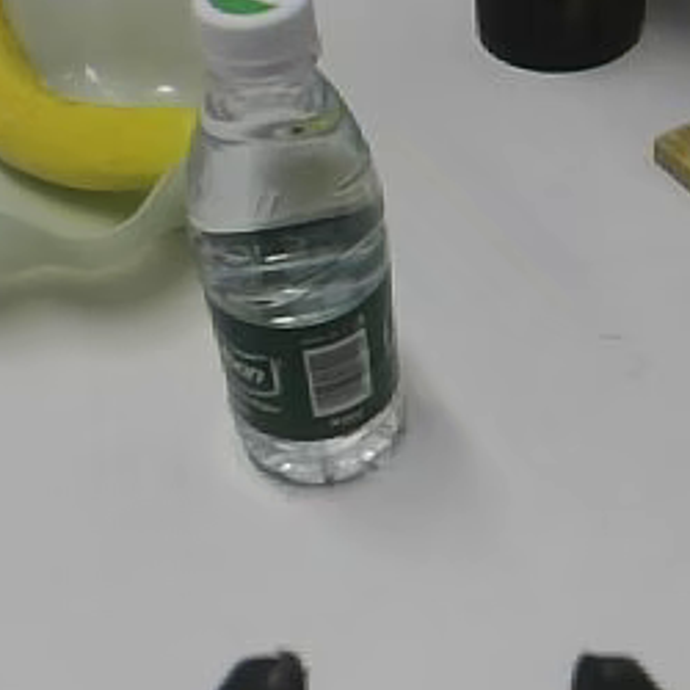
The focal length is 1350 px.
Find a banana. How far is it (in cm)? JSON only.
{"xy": [89, 147], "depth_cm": 53.5}
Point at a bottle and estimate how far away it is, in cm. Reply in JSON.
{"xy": [280, 175], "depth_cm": 37.0}
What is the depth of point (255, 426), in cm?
43.8
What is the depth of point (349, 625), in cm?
41.6
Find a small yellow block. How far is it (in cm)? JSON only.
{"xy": [685, 150], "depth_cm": 54.8}
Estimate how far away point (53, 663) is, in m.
0.414
